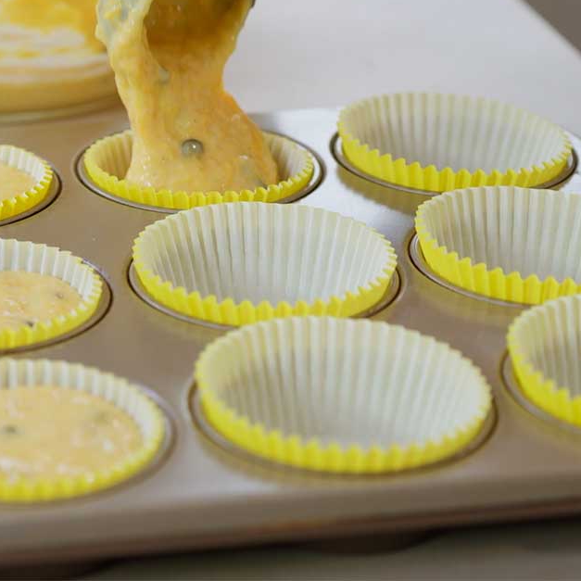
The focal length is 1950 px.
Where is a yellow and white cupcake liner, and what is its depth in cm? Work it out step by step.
Location: (340, 393)
Endpoints: (195, 379), (490, 407)
Span in pixels = sqrt((490 - 195)^2 + (407 - 379)^2) = 296 px
Real span: about 7.1 cm
Depth = focal length * real span / span in pixels = 1950 * 7.1 / 296 = 46.8 cm
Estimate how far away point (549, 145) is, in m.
0.580
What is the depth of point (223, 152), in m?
0.550
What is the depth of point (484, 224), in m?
0.539
